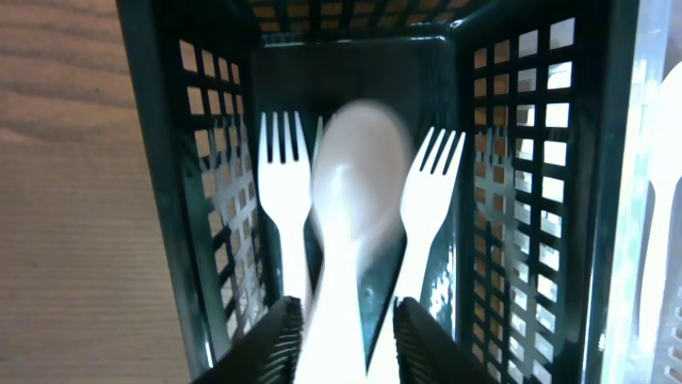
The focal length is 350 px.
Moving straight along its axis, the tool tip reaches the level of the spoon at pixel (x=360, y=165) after 88 millimetres.
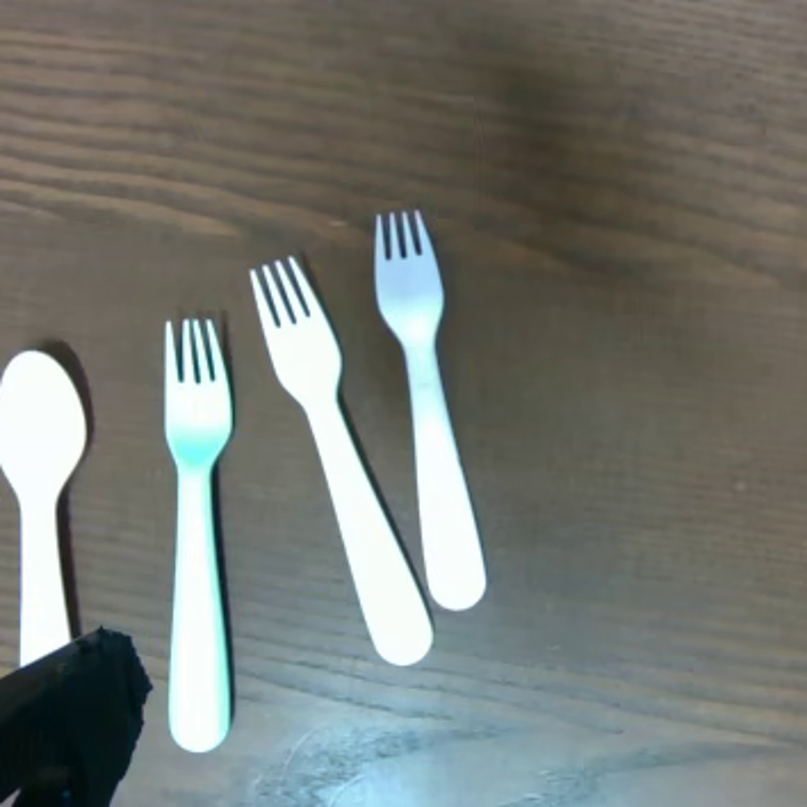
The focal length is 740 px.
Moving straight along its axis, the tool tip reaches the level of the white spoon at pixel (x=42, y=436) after 178 millimetres.
